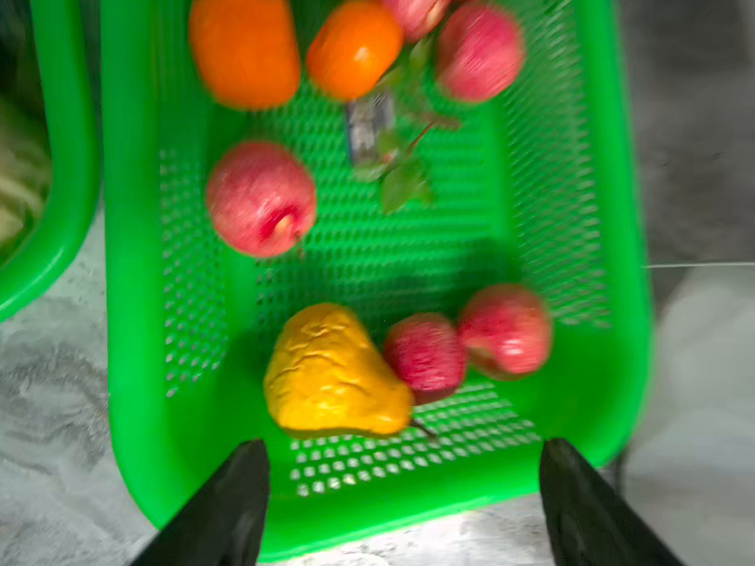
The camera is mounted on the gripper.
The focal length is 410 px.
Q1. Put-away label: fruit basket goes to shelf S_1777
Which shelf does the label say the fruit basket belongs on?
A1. S_1777

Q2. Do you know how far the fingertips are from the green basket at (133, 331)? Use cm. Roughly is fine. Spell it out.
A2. thirteen centimetres

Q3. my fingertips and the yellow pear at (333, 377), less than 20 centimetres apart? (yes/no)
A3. yes

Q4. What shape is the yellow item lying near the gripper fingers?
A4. Pear-shaped, tapering at the stem end

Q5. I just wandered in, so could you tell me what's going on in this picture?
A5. A green plastic basket with a perforated bottom holds an assortment of red, orange and yellow produce, along with a small sprig of leaves. Part of another green container shows at the left, and two dark gripper fingers reach in from the bottom edge. Everything rests on a grey, marbled-looking surface.

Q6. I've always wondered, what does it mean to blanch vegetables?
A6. Boil briefly, then cool in ice water

